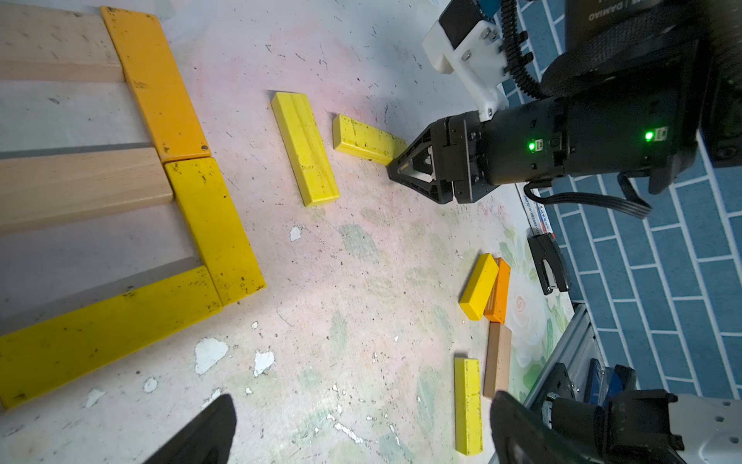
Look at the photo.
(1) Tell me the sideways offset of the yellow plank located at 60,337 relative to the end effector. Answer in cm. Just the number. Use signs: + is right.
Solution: -14.3
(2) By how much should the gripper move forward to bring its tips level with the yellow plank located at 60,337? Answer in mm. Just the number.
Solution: 30
